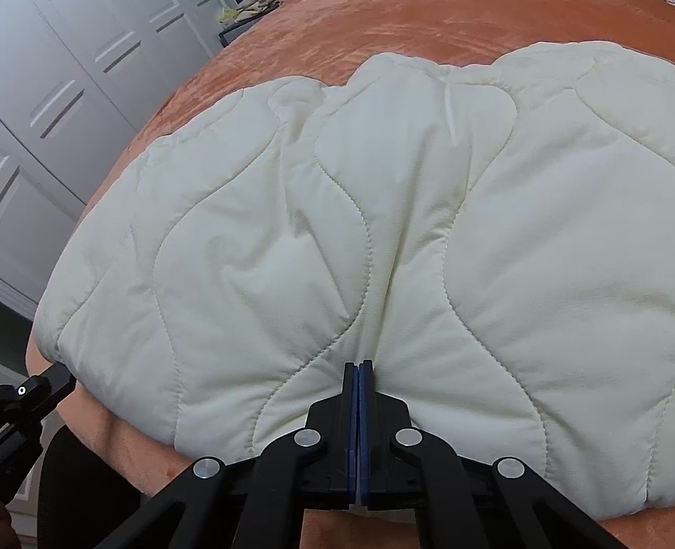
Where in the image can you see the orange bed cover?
[466,21]

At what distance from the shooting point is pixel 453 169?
0.110 m

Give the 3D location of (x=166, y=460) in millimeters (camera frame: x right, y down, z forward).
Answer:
(-99, 101, 142)

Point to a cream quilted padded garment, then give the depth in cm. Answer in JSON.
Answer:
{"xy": [466, 236], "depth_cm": 10.1}

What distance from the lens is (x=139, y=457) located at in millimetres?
149

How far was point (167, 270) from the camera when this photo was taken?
5.05 inches

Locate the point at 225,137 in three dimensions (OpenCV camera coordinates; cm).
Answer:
(-6.3, -7.6, 16.2)

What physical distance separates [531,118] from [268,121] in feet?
0.420

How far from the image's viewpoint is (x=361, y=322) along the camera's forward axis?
107 mm

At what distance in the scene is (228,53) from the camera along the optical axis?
0.678 meters

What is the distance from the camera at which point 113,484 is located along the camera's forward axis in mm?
151

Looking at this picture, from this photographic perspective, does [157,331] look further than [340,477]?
Yes

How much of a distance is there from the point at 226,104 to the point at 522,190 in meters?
0.193

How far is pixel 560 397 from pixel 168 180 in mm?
198

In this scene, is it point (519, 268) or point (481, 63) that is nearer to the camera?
point (519, 268)

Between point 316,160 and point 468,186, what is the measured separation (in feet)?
0.207

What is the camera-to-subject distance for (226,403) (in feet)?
0.350

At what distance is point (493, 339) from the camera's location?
86mm

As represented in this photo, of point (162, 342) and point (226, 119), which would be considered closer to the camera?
point (162, 342)
